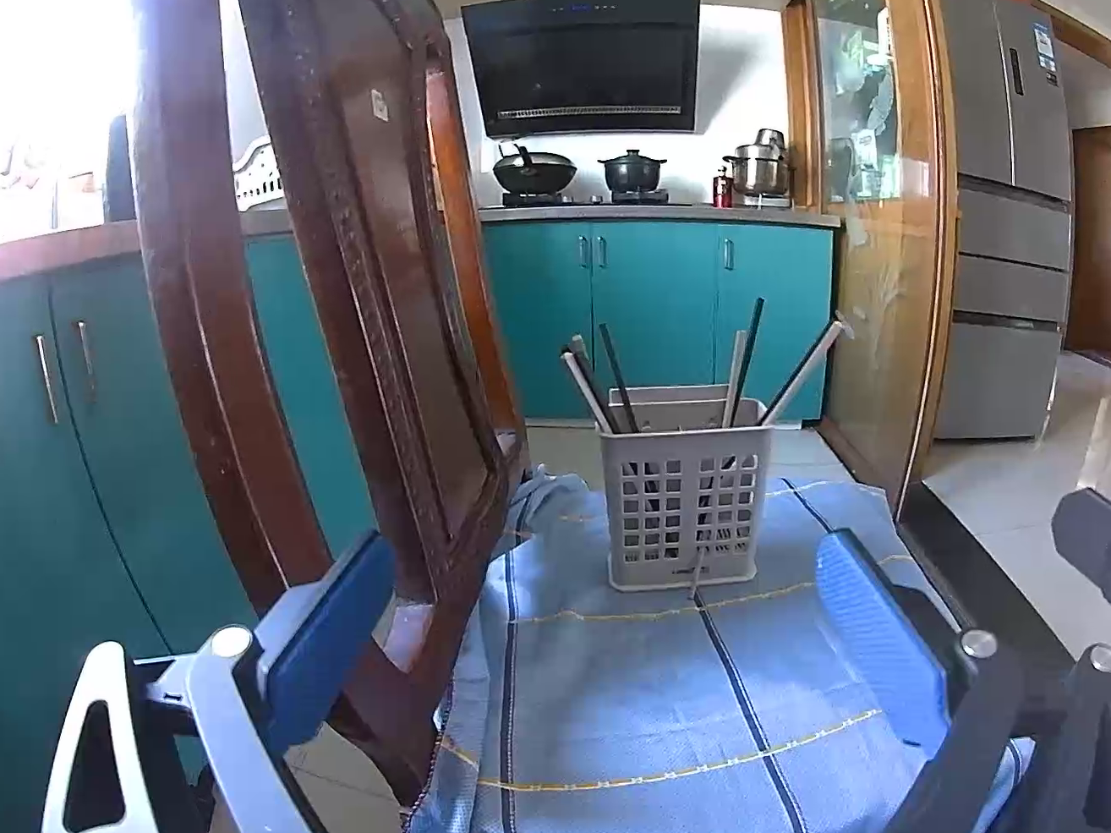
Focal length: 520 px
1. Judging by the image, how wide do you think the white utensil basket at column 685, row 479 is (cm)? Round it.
13 cm
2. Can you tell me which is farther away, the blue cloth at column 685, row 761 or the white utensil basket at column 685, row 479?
the white utensil basket
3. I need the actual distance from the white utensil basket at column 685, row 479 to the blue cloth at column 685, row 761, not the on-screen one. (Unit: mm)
212 mm
